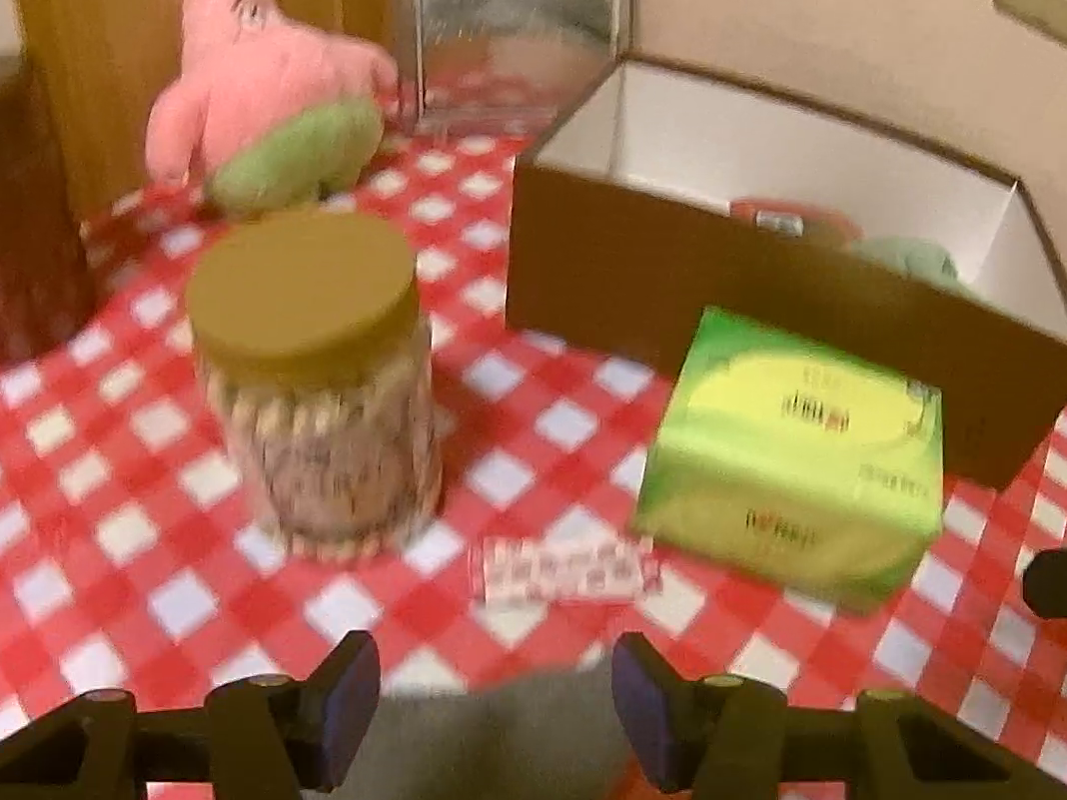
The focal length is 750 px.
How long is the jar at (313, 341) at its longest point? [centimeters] about 15.9 centimeters
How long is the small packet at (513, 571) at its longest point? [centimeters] about 8.9 centimeters
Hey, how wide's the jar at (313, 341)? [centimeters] about 8.9 centimeters
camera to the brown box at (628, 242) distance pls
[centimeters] about 38.4 centimeters
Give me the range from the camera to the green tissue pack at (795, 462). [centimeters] about 29.1 centimeters
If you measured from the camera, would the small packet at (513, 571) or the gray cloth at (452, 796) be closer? the gray cloth
